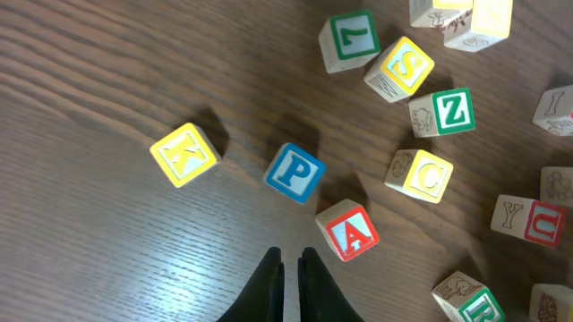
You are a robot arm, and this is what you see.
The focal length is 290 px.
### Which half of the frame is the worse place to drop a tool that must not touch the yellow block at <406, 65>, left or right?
right

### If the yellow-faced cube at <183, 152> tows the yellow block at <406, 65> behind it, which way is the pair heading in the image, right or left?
left

